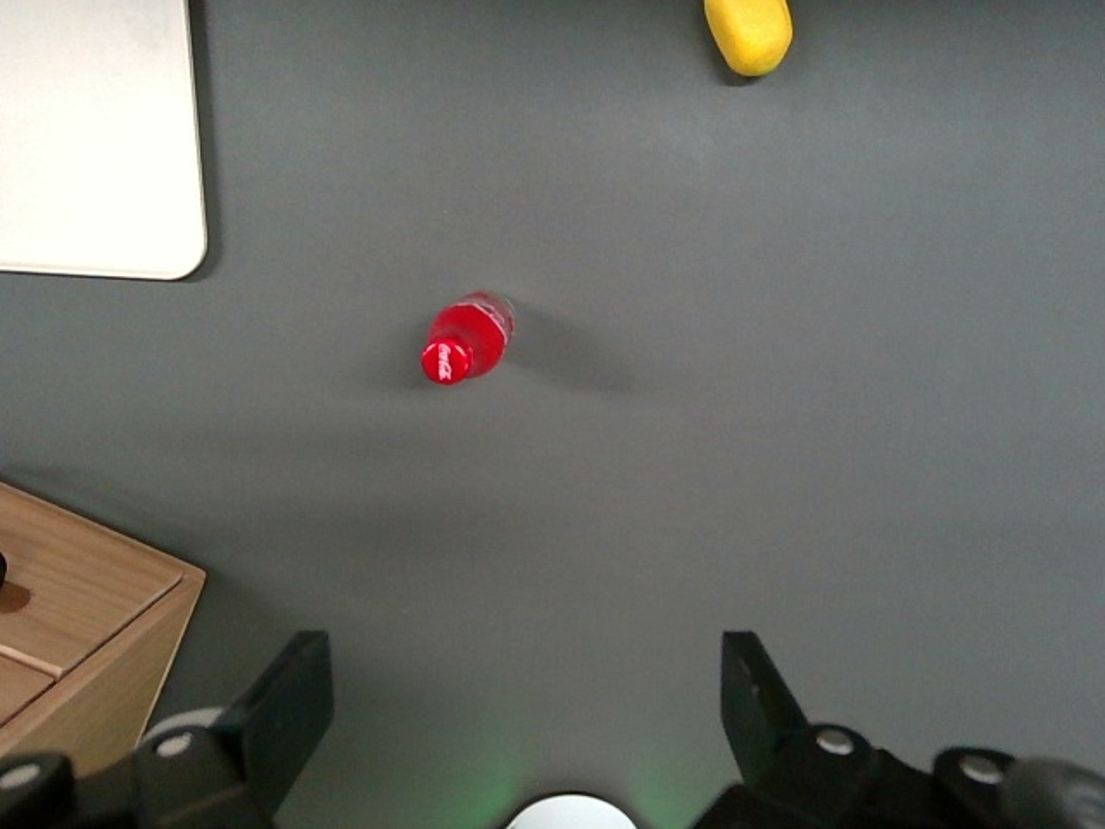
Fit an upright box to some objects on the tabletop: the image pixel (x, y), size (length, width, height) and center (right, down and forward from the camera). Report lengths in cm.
1. red bottle: [468, 337]; [4.3, 4.1, 18.8]; [-5.2, -6.3, 47.1] cm

